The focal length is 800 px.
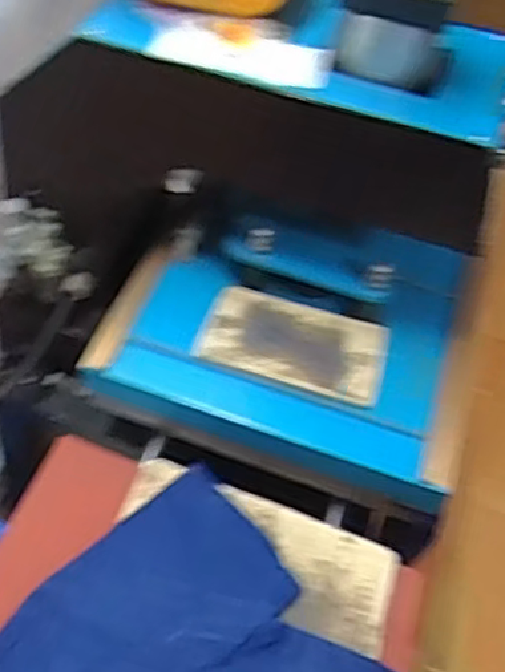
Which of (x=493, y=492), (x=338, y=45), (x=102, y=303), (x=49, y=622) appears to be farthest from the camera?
(x=493, y=492)

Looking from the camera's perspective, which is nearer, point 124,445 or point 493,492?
point 124,445

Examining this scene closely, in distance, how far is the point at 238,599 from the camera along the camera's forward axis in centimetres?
76.8

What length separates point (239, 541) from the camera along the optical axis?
808 mm

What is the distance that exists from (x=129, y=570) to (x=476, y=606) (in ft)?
3.364

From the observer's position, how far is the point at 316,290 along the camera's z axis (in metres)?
0.945

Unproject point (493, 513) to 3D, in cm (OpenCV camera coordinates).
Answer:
(49.2, 36.3, 170.7)

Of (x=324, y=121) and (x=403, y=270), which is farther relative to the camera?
(x=403, y=270)

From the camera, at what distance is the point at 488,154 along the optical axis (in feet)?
2.502

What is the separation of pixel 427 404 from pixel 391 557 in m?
0.165

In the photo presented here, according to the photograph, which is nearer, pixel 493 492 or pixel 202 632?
pixel 202 632

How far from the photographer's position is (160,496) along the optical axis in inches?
32.45

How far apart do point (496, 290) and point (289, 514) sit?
4.670 ft

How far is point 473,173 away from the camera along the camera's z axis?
78.3cm

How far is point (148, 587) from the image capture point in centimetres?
76.1

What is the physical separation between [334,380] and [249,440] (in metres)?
0.114

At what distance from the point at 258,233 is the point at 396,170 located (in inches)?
7.73

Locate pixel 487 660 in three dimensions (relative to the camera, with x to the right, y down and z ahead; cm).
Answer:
(43.1, 60.1, 154.8)

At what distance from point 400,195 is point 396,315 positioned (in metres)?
0.172

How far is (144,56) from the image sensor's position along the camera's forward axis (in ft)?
2.598

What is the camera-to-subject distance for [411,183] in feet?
2.640

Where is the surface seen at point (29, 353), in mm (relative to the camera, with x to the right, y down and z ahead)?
(-310, 24, 1091)

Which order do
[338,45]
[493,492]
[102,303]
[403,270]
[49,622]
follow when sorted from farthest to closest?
[493,492] > [102,303] > [403,270] > [338,45] > [49,622]
